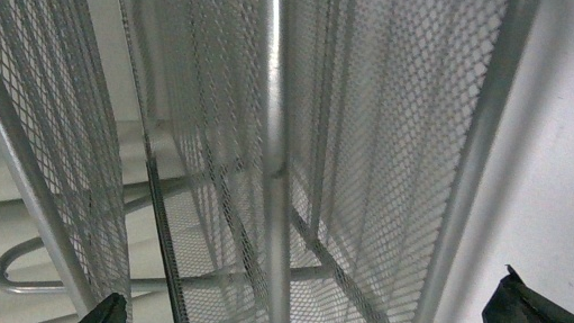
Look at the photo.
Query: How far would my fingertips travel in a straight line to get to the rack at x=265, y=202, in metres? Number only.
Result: 0.022
